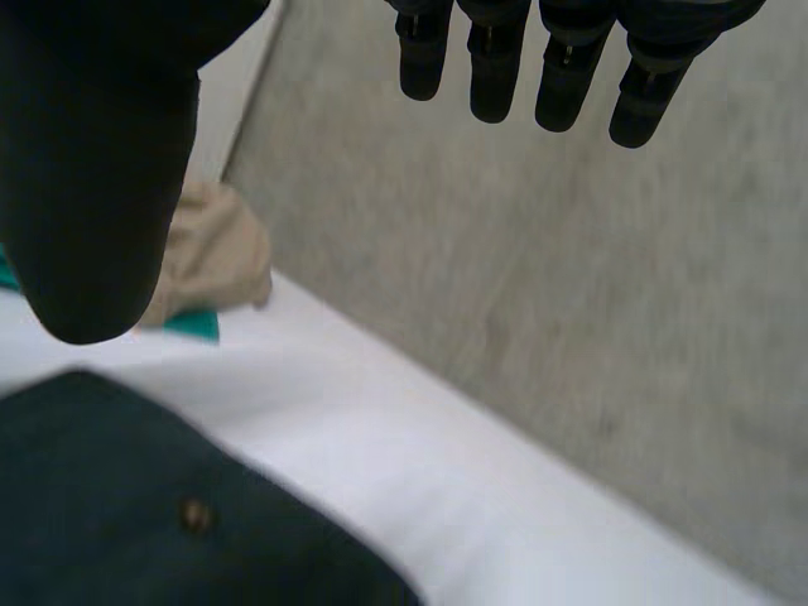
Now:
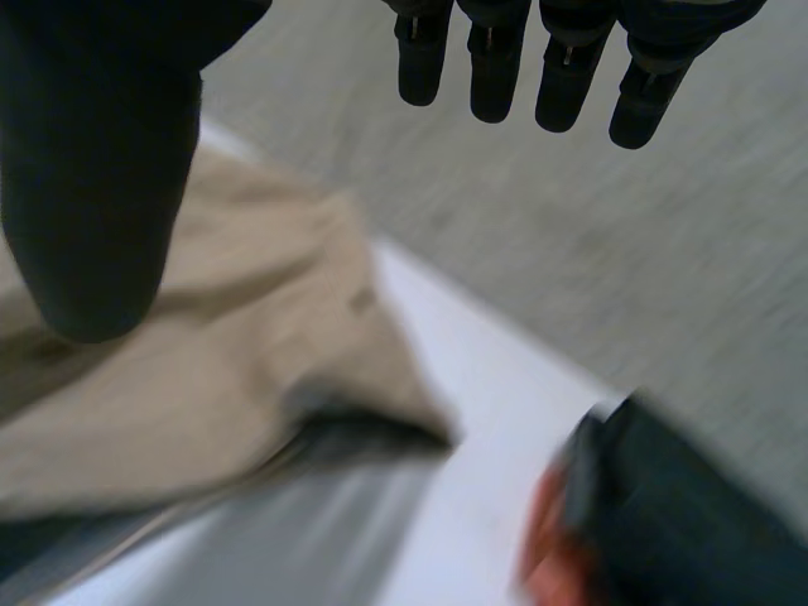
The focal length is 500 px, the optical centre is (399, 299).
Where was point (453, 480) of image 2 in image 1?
out of view
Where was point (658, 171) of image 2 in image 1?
out of view
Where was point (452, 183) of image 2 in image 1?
[620, 386]
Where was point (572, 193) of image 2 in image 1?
[777, 400]
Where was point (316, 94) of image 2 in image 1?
[463, 295]
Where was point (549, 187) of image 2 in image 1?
[745, 392]
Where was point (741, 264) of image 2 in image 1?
out of view
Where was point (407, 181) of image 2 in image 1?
[565, 382]
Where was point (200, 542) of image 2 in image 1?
out of view
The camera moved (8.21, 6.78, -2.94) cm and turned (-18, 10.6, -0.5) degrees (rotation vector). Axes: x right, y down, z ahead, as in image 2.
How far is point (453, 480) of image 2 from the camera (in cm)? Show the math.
Match in image 1: out of view, so can't triangulate
Depth by eye: about 37.7 cm
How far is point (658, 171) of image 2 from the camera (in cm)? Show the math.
Match in image 1: out of view, so can't triangulate
Depth by eye: about 60.3 cm
